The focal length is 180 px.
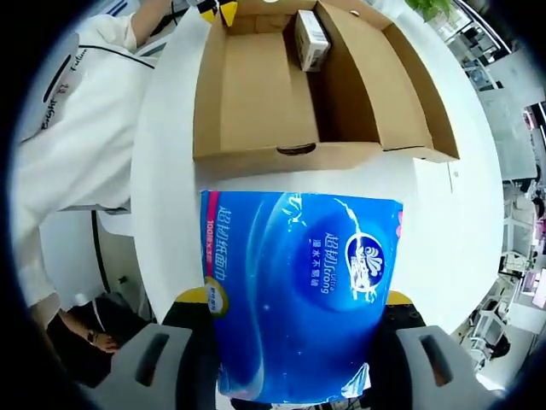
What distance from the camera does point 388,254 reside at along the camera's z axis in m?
0.065

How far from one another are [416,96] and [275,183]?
10.41 inches

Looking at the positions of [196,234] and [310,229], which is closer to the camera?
[310,229]

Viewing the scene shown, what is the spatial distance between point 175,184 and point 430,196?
0.403 meters

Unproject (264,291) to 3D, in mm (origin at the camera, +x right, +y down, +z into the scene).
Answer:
(-9, 31, 62)

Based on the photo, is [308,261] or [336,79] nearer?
[308,261]

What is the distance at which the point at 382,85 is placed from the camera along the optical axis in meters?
0.147

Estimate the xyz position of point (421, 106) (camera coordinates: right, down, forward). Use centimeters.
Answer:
(20.9, -15.9, 18.9)

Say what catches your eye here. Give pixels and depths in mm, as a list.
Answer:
- white table (166, 154): 196 mm
- blue tissue pack (300, 290): 62 mm

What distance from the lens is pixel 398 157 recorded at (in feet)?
0.781

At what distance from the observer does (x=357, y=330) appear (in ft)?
0.202

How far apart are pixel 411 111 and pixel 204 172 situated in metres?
0.285

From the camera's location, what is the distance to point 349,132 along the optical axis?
0.178 meters

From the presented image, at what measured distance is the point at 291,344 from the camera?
0.197ft

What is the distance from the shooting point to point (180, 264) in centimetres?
19.7

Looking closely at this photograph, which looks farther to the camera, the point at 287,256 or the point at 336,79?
the point at 336,79

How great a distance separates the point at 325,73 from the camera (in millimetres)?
197

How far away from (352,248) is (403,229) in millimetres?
234
